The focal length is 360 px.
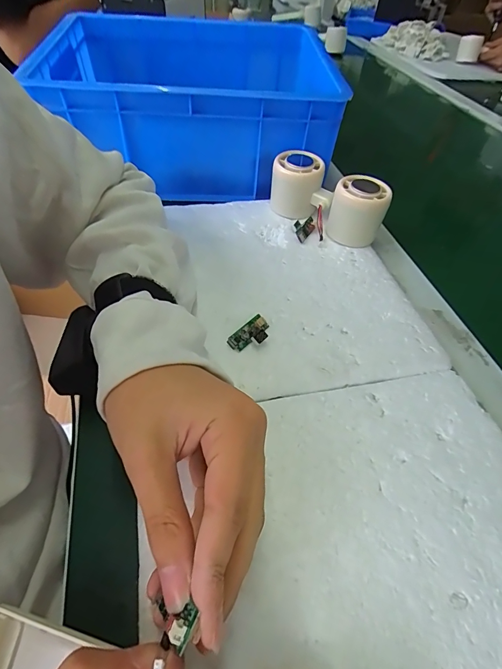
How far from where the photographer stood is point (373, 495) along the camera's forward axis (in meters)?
0.223

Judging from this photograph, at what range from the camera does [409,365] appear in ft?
0.947

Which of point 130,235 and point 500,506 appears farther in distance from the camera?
point 130,235

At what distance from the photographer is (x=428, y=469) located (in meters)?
0.236

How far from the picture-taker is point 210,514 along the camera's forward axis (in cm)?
15.4

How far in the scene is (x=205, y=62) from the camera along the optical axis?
1.707ft

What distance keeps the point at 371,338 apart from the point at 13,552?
31.7 cm

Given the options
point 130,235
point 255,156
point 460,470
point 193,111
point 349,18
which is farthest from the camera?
point 349,18

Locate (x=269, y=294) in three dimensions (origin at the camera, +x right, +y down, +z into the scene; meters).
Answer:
(0.017, -0.037, 0.335)

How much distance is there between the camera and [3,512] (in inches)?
11.01

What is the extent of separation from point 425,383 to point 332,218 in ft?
0.710

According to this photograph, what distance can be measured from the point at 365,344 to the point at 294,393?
0.255ft

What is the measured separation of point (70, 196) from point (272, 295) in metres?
0.178

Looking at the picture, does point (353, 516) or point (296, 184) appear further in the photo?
point (296, 184)

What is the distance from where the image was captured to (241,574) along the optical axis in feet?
0.526

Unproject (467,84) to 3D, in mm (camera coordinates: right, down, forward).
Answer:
(521, -603, 873)

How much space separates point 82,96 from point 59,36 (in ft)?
0.595

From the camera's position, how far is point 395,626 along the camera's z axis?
0.600 feet

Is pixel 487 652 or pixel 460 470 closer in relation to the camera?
pixel 487 652

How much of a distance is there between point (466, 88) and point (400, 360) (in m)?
0.946

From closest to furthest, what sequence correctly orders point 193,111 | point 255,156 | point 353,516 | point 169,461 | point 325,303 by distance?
point 169,461 → point 353,516 → point 325,303 → point 193,111 → point 255,156

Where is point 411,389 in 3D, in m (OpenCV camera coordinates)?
(0.122, 0.042, 0.276)

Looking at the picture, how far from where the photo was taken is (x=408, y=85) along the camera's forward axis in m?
0.989
